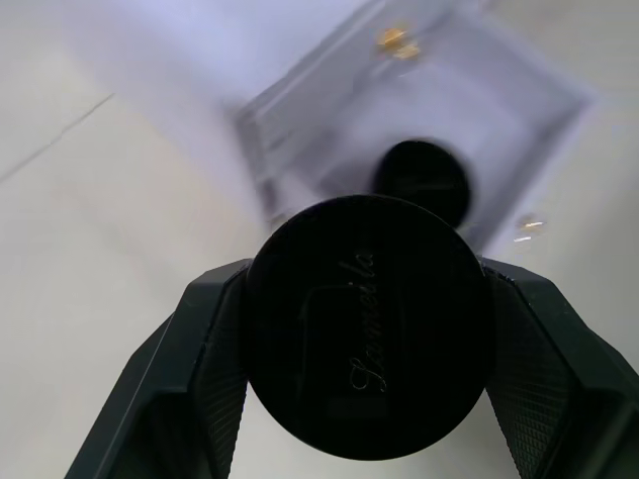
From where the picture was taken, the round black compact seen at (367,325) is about 8.0 centimeters away.
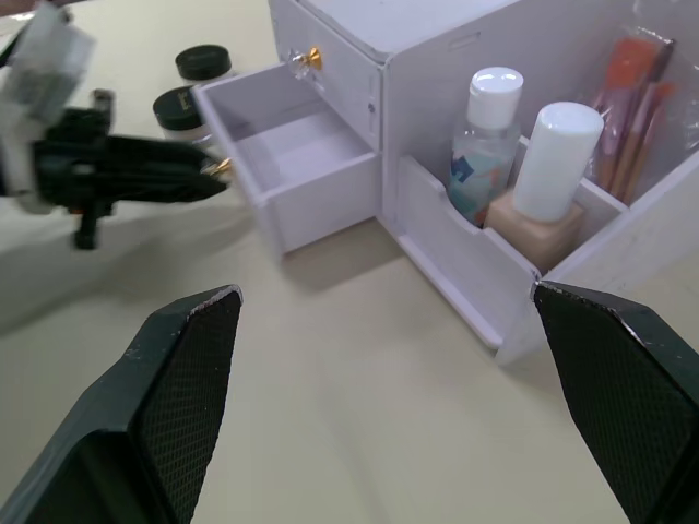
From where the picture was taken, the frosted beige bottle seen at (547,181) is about 17.8 centimeters away.
